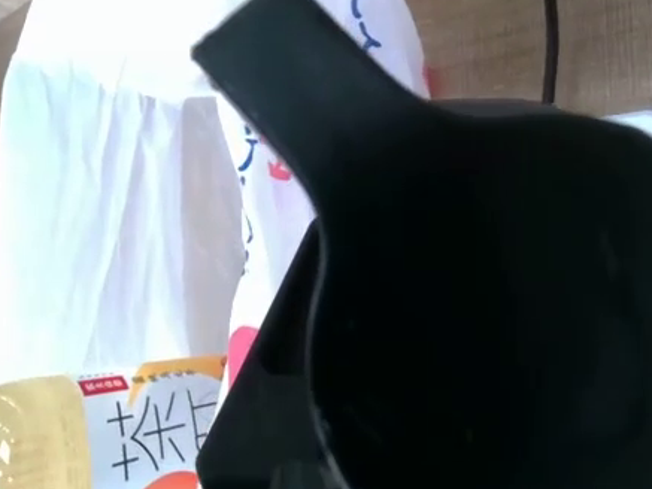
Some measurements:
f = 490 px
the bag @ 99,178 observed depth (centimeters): 25.5
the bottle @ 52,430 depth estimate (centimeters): 15.7
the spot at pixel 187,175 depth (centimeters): 26.7
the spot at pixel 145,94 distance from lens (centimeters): 26.7
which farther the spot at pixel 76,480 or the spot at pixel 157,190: spot at pixel 157,190
